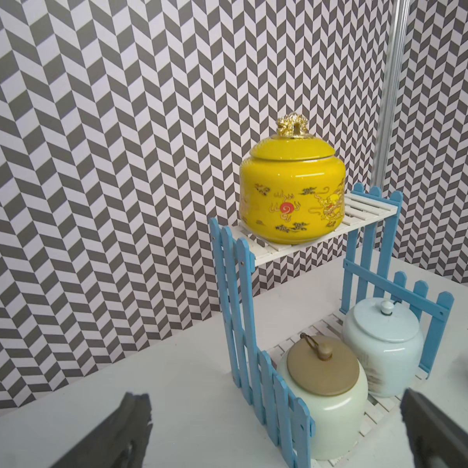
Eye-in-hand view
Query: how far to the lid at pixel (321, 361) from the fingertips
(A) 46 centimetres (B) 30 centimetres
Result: B
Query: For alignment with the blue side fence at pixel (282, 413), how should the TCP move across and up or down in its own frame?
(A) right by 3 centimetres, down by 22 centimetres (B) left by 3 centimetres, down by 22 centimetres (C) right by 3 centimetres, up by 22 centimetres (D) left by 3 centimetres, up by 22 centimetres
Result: A
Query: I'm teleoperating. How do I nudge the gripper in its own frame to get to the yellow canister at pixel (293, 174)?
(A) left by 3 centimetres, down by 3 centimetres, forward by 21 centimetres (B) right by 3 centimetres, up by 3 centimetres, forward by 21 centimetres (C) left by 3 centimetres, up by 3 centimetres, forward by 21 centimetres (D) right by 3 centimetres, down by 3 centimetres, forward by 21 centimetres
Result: B
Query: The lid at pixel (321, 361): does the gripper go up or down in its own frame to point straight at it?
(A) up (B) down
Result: B
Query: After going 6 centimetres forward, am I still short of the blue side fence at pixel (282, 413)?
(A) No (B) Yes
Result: B
